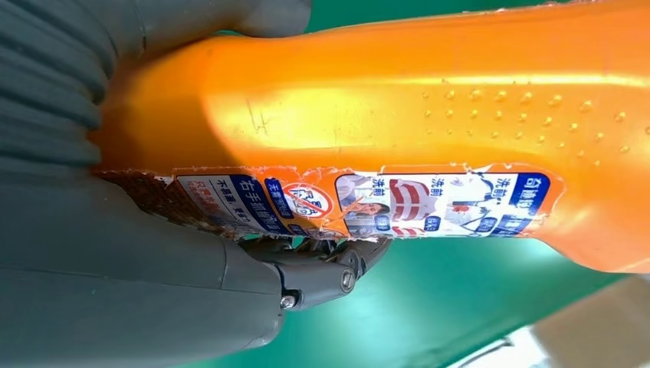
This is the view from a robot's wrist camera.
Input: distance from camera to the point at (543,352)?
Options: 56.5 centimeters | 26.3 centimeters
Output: 56.5 centimeters
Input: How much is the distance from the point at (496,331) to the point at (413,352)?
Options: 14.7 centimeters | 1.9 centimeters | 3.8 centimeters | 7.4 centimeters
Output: 14.7 centimeters
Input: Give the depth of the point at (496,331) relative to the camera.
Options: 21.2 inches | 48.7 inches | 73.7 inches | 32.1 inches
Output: 21.2 inches
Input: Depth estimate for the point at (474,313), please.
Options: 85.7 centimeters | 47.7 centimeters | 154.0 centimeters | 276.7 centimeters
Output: 47.7 centimeters
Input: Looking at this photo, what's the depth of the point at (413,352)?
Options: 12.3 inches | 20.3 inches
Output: 20.3 inches
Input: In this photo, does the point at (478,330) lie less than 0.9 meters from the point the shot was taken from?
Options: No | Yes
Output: Yes
